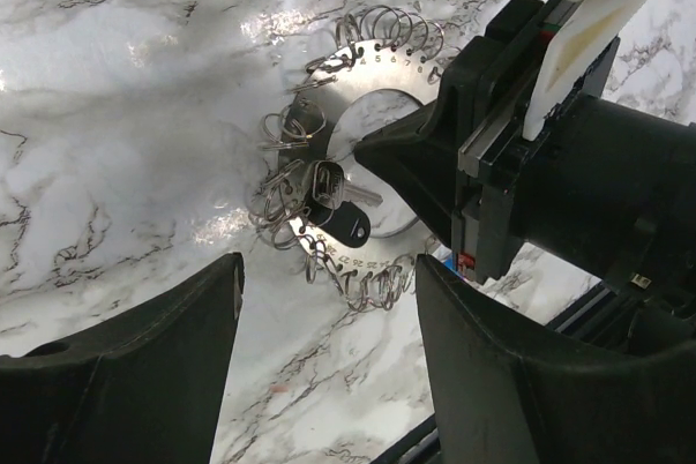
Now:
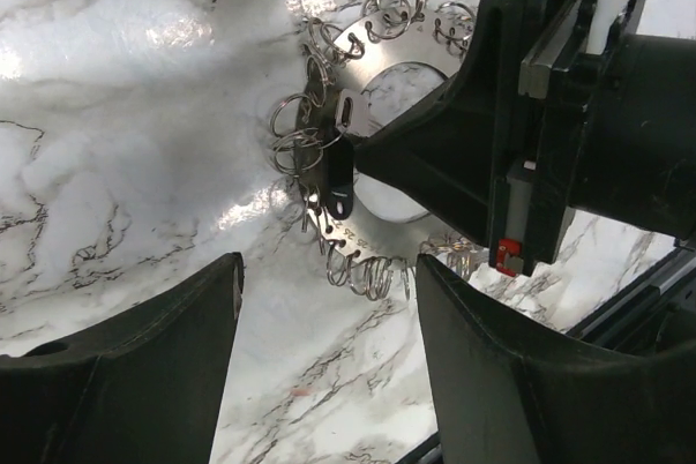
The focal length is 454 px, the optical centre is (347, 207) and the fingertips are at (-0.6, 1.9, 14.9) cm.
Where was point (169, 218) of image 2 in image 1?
[147, 220]
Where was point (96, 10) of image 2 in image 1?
[76, 25]
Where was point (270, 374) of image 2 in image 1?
[248, 370]
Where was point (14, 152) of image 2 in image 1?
out of view
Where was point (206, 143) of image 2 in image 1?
[182, 148]
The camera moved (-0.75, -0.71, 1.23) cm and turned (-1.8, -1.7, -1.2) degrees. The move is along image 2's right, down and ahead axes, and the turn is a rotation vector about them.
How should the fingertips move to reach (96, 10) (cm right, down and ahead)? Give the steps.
In image 1: (76, 25)
Lens distortion: small
With the camera's turn undone = (76, 25) rotated by (1.8, 1.7, 1.2) degrees = (94, 6)
Parallax in y = 6 − 10 = -4 px, too small to triangulate
Depth ≈ 15.9 cm
Right of the camera = (x − centre x) × depth ÷ focal length = (96 − 347) × 15.9 ÷ 454 = -8.8 cm
Down from the camera = (y − centre y) × depth ÷ focal length = (10 − 207) × 15.9 ÷ 454 = -6.9 cm
Offset = (right, down, depth) − fingertips = (-8.8, -6.9, 15.9) − (-0.6, 1.9, 14.9) = (-8.2, -8.8, 1.0) cm
Between the fingers? no
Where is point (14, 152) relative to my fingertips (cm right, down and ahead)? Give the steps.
In image 1: out of view, so can't triangulate
Depth ≈ 15.4 cm
Right of the camera ≈ -11.5 cm
Down from the camera ≈ -1.9 cm
Offset = (right, down, depth) − fingertips = (-11.5, -1.9, 15.4) − (-0.6, 1.9, 14.9) = (-10.9, -3.8, 0.5) cm
Between the fingers? no
